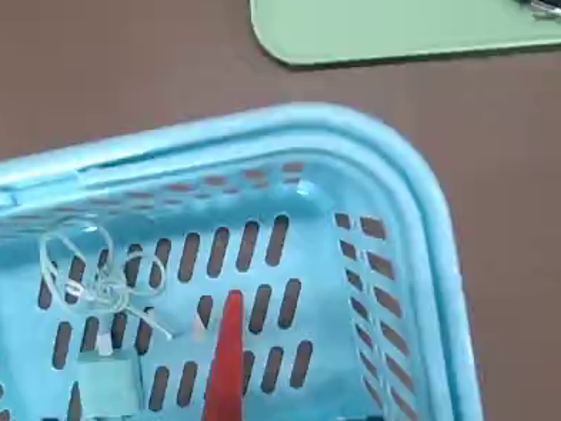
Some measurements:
From the blue basket at x=417, y=266 to the charger at x=110, y=386 it is 255 mm.
The estimated width of the charger is 44 mm.
Of the charger and the blue basket, the one nearer the lens is the blue basket.
